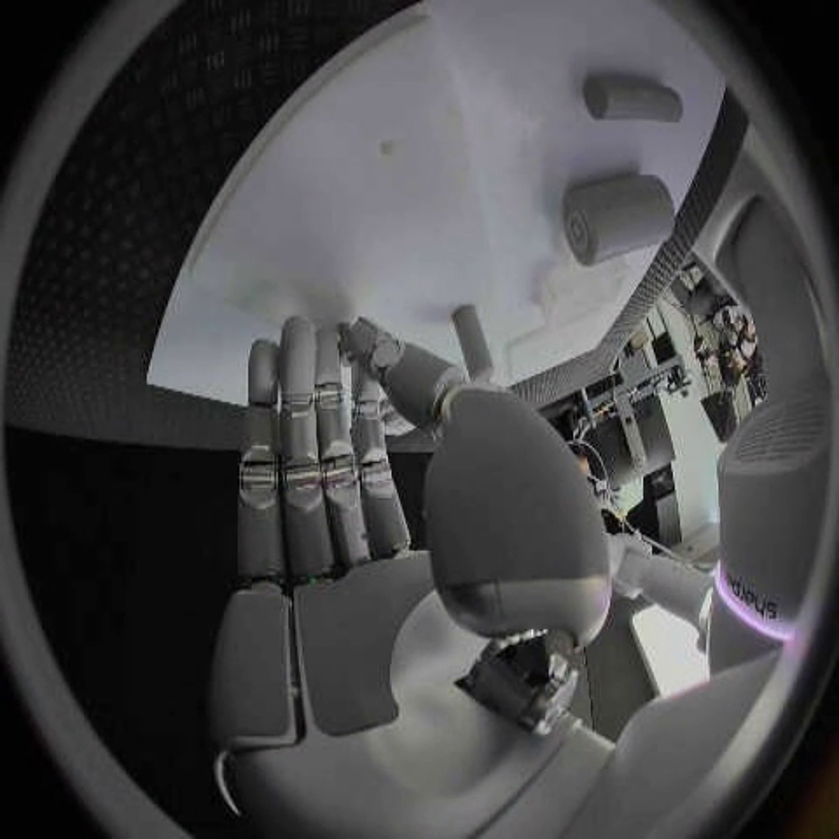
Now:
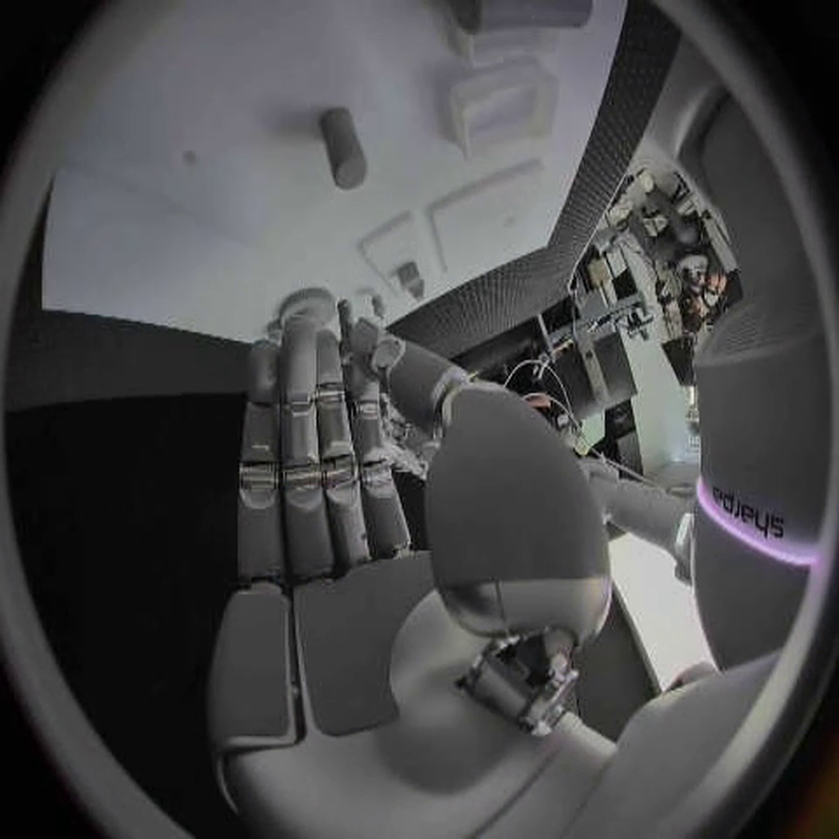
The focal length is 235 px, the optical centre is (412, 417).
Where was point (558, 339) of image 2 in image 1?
[598, 404]
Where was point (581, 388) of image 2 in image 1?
[620, 456]
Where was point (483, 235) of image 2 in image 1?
[548, 334]
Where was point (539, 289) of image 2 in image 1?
[588, 368]
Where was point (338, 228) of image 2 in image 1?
[409, 334]
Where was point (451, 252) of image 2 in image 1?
[515, 350]
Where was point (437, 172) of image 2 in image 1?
[519, 283]
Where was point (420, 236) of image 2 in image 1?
[489, 340]
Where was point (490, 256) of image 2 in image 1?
[550, 350]
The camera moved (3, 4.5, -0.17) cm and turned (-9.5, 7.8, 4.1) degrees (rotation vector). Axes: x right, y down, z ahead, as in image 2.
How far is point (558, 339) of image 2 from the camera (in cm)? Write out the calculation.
In image 1: (598, 404)
Lens distortion: too large to triangulate
Estimated depth: about 110.3 cm
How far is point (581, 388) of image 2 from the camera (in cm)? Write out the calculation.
In image 1: (620, 456)
Lens distortion: too large to triangulate
Estimated depth: about 108.4 cm
